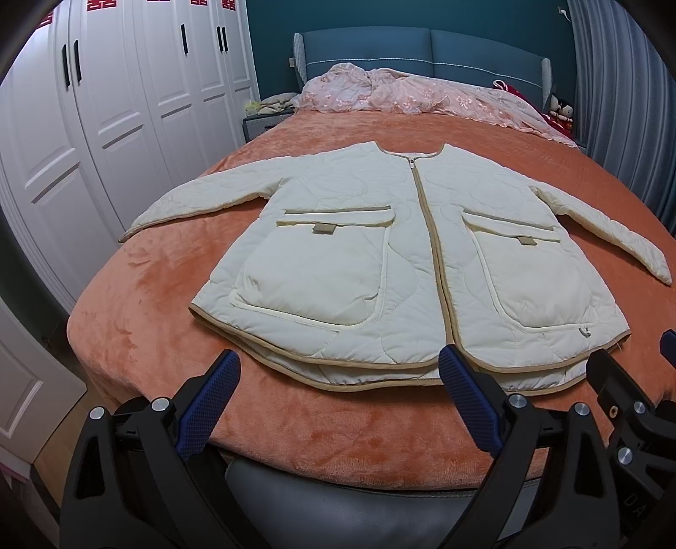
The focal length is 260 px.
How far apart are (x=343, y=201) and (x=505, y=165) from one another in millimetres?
521

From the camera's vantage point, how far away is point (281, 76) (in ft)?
5.360

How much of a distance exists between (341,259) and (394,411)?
0.164 metres

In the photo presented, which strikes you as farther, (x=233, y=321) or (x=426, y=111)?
(x=426, y=111)

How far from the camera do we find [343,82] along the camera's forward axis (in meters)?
1.194

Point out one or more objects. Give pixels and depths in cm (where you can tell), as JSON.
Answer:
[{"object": "cream quilted jacket", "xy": [406, 262], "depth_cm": 27.7}, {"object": "headboard", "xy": [423, 47]}, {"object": "white wardrobe", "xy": [127, 106]}, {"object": "orange bed", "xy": [140, 321], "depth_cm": 25.5}]

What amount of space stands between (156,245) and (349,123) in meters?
0.901

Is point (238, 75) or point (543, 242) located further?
point (238, 75)

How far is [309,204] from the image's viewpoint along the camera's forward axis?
0.390 metres

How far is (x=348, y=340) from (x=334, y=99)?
1443 mm

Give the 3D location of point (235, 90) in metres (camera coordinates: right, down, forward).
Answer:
(-0.768, -1.385, 1.483)

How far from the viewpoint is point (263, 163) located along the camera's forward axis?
54.2 centimetres

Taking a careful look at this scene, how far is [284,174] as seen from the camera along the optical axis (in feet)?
1.576

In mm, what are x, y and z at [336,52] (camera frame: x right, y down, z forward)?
(-7, -1555, 1326)

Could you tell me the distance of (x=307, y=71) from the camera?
144.1 cm

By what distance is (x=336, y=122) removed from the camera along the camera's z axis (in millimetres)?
1006

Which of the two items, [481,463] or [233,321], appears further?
[233,321]

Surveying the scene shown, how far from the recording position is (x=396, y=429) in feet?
0.565
